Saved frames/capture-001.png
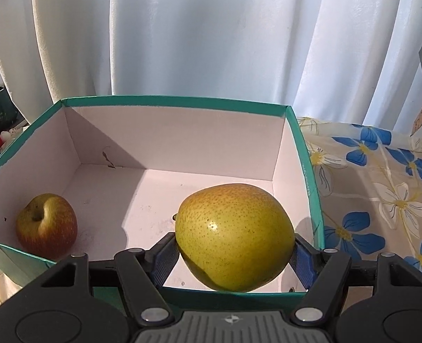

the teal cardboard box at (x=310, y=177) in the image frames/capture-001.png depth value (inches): 7.1
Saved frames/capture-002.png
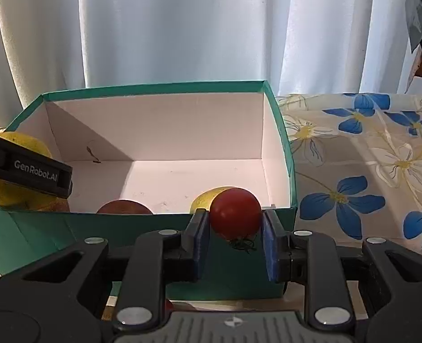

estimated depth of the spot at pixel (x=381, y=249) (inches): 3.2
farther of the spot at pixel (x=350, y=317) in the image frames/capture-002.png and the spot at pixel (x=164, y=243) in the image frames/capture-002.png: spot at pixel (x=164, y=243) in the image frames/capture-002.png
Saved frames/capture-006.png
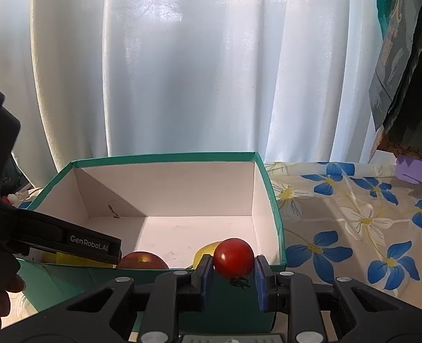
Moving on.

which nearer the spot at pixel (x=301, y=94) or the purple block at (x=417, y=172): purple block at (x=417, y=172)
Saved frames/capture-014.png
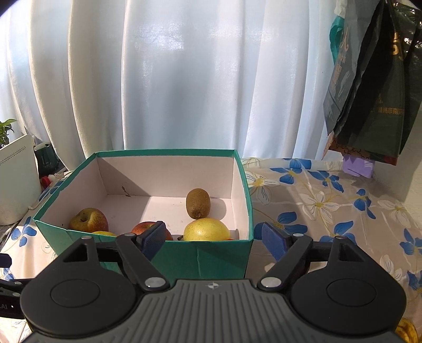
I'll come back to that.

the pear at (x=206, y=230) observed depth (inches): 10.1
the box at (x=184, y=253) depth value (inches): 7.1
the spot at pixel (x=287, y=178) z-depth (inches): 17.9
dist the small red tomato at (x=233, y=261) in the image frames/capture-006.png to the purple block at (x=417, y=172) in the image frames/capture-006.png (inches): 15.7
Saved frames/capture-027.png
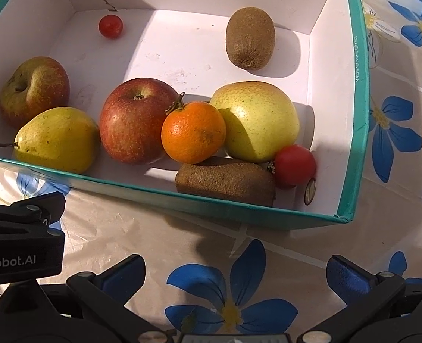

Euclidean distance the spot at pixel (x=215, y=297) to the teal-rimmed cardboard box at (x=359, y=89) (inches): 7.0
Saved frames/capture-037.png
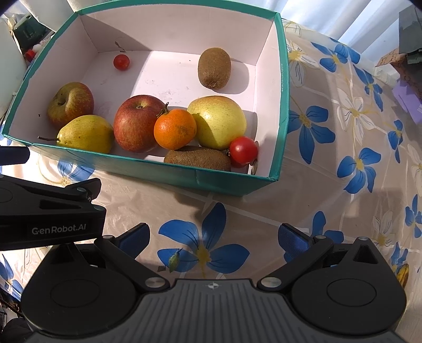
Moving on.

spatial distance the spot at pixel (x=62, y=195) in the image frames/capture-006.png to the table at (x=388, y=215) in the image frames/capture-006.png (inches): 20.8
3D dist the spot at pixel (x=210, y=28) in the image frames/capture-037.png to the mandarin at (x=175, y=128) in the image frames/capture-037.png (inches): 6.3
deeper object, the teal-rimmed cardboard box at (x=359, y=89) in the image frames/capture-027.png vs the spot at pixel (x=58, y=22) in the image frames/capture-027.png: spot at pixel (x=58, y=22) in the image frames/capture-027.png
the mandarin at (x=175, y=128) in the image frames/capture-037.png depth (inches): 6.5
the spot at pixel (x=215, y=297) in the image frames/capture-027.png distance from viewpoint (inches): 8.0
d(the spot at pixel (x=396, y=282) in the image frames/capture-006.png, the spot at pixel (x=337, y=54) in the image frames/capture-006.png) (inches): 16.4
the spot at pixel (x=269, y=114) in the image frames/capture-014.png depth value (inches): 19.4
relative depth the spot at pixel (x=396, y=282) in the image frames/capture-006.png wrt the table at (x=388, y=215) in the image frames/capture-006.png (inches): -5.2
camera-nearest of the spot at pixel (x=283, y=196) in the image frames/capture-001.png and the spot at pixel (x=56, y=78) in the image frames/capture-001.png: spot at pixel (x=283, y=196) in the image frames/capture-001.png
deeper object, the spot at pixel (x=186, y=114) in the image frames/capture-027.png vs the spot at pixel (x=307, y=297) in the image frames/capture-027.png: spot at pixel (x=307, y=297) in the image frames/capture-027.png
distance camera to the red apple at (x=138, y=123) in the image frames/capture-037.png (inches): 7.0
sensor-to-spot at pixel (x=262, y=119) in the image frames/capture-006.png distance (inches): 21.3
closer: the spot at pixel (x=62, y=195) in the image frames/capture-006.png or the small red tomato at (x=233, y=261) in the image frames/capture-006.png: small red tomato at (x=233, y=261) in the image frames/capture-006.png
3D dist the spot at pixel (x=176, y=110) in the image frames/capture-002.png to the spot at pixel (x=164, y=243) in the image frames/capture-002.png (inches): 12.2
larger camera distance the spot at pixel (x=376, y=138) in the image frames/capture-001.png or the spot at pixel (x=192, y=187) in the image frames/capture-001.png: spot at pixel (x=376, y=138) in the image frames/capture-001.png
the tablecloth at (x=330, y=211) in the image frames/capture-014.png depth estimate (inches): 14.1
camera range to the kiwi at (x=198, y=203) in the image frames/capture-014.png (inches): 13.1
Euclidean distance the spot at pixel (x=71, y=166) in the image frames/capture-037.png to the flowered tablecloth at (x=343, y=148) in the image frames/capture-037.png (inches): 15.6
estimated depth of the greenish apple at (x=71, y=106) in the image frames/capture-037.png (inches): 7.0
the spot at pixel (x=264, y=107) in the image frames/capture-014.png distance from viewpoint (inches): 19.1
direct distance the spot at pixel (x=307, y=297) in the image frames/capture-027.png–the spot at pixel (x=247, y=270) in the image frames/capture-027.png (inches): 2.2
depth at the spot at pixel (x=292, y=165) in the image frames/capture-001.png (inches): 9.2
